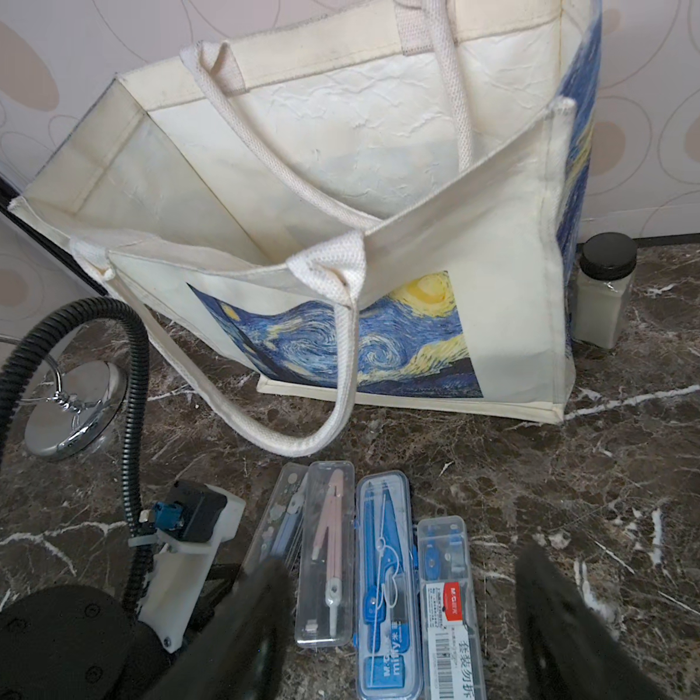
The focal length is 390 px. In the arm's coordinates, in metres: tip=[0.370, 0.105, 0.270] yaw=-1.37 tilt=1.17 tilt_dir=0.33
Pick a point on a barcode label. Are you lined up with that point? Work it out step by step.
Barcode label: pixel (447, 633)
Where the gripper would land, going straight down: (497, 652)
Gap right in the picture ≈ -0.034 m
Gap up in the picture ≈ 0.010 m
Picture right, in the arm's axes = (cos(yaw), sin(yaw)) = (cos(-1.37), sin(-1.37)) = (0.199, -0.980)
Picture up, in the arm's axes = (-sin(yaw), cos(yaw)) = (0.980, 0.199)
Move = gap right × picture right + gap up × picture up = -0.034 × (0.199, -0.980) + 0.010 × (0.980, 0.199) = (0.003, 0.035) m
Target = tip + move = (0.370, 0.105) + (0.003, 0.035) = (0.373, 0.140) m
Length of the move = √(0.003² + 0.035²) = 0.035 m
Lined up (within 0.02 m)? 0.035 ≥ 0.02, so no
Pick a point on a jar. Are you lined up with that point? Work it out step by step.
Jar: pixel (606, 256)
Where the gripper would land, going straight down: (497, 652)
Gap right in the picture ≈ 0.134 m
Gap up in the picture ≈ 0.242 m
Picture right, in the arm's axes = (cos(yaw), sin(yaw)) = (cos(-1.37), sin(-1.37)) = (0.199, -0.980)
Picture up, in the arm's axes = (-sin(yaw), cos(yaw)) = (0.980, 0.199)
Move = gap right × picture right + gap up × picture up = 0.134 × (0.199, -0.980) + 0.242 × (0.980, 0.199) = (0.264, -0.083) m
Target = tip + move = (0.370, 0.105) + (0.264, -0.083) = (0.634, 0.022) m
Length of the move = √(0.264² + (-0.083)²) = 0.277 m
Lined up (within 0.02 m)? 0.277 ≥ 0.02, so no
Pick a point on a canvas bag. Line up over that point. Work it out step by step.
Canvas bag: pixel (268, 191)
Where the gripper would land, going straight down: (497, 652)
Gap right in the picture ≈ -0.157 m
Gap up in the picture ≈ 0.332 m
Picture right, in the arm's axes = (cos(yaw), sin(yaw)) = (cos(-1.37), sin(-1.37)) = (0.199, -0.980)
Picture up, in the arm's axes = (-sin(yaw), cos(yaw)) = (0.980, 0.199)
Move = gap right × picture right + gap up × picture up = -0.157 × (0.199, -0.980) + 0.332 × (0.980, 0.199) = (0.294, 0.220) m
Target = tip + move = (0.370, 0.105) + (0.294, 0.220) = (0.664, 0.325) m
Length of the move = √(0.294² + 0.220²) = 0.367 m
Lined up before the move (within 0.02 m)? 0.367 ≥ 0.02, so no
